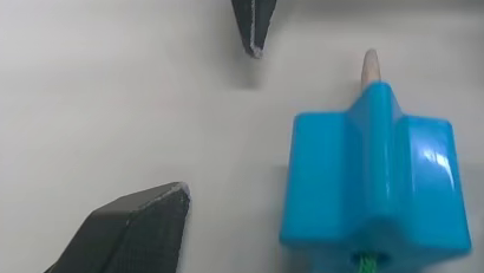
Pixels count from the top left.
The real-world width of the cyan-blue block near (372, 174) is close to 31 mm.
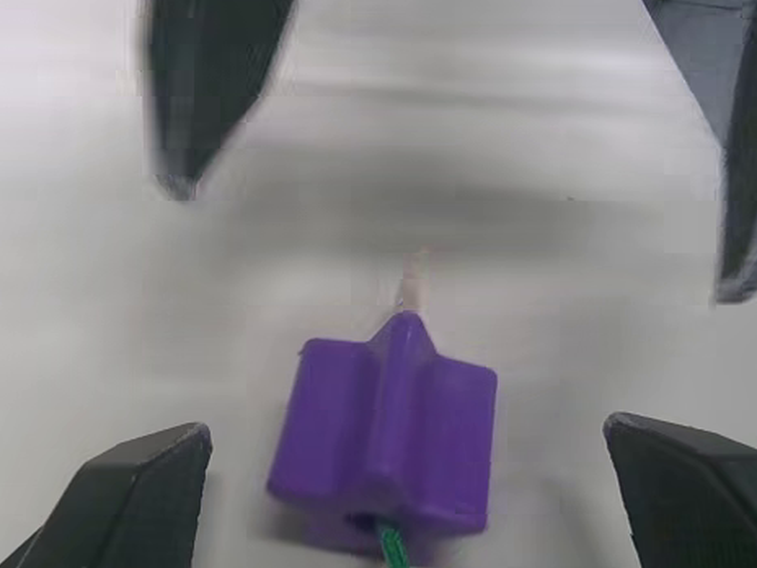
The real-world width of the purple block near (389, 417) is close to 30 mm.
